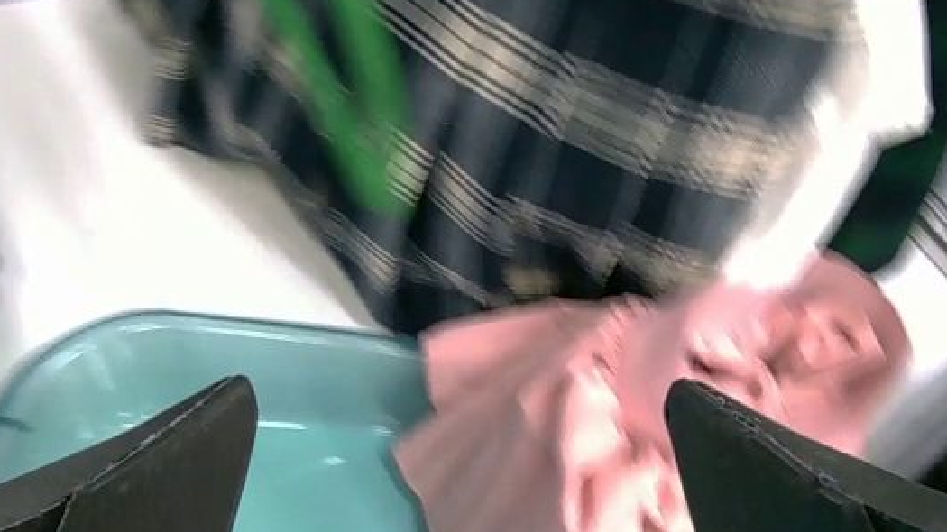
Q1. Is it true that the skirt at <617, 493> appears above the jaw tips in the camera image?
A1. No.

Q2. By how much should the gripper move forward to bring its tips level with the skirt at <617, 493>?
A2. Roughly 5.8 centimetres.

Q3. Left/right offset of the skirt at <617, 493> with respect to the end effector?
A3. Right by 6.6 centimetres.

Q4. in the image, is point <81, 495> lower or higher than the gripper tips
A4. Lower.

